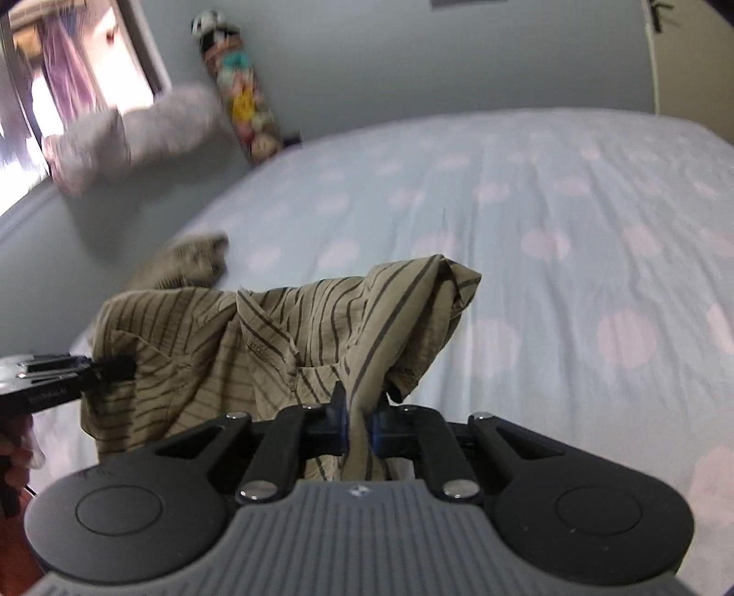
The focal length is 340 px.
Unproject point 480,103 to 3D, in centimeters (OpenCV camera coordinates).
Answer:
(57.3, -96.1, 134.4)

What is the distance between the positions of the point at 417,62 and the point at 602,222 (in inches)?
57.06

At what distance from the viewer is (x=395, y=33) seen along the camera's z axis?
126.5cm

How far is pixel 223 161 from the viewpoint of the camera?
174.8 cm

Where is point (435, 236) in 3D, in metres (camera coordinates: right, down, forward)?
(0.101, -0.093, 0.445)

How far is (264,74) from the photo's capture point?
1620mm

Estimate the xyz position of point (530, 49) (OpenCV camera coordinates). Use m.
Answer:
(0.766, -1.155, 1.066)

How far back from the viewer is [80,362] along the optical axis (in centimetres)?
24.3

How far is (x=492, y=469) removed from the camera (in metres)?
0.064

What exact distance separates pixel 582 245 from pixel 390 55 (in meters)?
1.544

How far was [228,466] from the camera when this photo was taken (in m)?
0.066

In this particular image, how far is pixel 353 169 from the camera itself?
30.12 inches

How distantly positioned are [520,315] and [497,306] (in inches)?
1.04

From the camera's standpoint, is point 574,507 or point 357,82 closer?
point 574,507

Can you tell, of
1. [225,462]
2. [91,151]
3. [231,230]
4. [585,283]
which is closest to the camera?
[225,462]

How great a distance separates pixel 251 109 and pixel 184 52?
0.593 meters

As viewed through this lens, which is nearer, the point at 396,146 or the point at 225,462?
the point at 225,462

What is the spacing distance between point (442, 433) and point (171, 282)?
0.580 m

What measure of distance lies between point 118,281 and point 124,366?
140.6cm

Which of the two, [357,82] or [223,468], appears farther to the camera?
[357,82]

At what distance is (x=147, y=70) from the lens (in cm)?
128.8

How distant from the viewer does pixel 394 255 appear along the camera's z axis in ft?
1.453

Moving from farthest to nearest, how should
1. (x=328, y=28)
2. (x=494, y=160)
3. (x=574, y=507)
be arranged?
(x=328, y=28)
(x=494, y=160)
(x=574, y=507)
